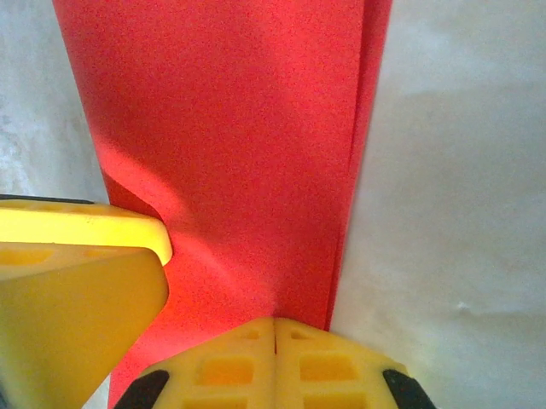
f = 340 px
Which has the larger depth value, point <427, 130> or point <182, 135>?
Point <182, 135>.
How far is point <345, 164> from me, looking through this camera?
67 mm.
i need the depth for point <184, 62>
86 mm.
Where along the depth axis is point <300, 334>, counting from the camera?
80 mm.
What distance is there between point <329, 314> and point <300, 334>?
8 mm.
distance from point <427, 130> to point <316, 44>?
26 mm.
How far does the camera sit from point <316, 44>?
63 mm.
